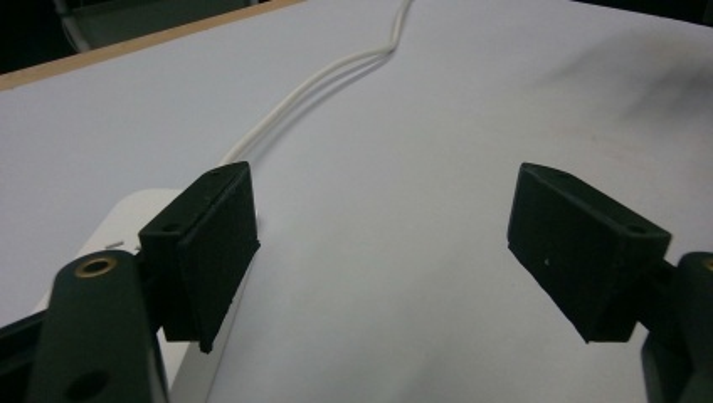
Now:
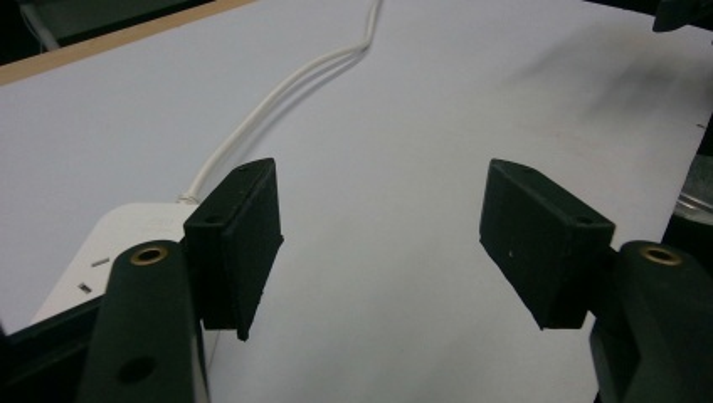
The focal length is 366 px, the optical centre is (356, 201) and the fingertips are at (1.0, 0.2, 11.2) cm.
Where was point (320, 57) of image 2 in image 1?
[344, 58]
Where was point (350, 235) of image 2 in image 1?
[365, 238]
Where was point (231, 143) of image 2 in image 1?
[249, 140]
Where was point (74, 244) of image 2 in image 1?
[91, 231]
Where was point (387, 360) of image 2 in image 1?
[406, 367]
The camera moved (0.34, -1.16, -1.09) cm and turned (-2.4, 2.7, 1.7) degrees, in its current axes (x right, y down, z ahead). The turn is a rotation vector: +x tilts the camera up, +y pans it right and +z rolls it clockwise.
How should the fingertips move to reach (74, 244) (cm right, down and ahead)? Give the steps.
Match in image 1: (91, 231)
Lens distortion: small
Without the rotation = (91, 231) rotated by (2.4, -2.7, -1.7) degrees = (65, 225)
Shift in y = 225 - 244 = -19 px
Pixels from centre = 225 - 201 = 24 px
Depth = (focal length * move down - pixels from centre * move ahead) / shift = (366 * (-1.16) - 24 * (-1.09)) / (-19) = (-424.56 - (-26.16)) / (-19) = -398.4 / (-19) = 21.0 cm
Right of the camera ≈ -16.4 cm
Down from the camera ≈ 2.5 cm
From the fingertips = (right, down, depth) - fingertips = (-16.4, 2.5, 21.0) - (1.0, 0.2, 11.2) = (-17.4, 2.3, 9.8) cm
Would closing now pinch that exact spot? no
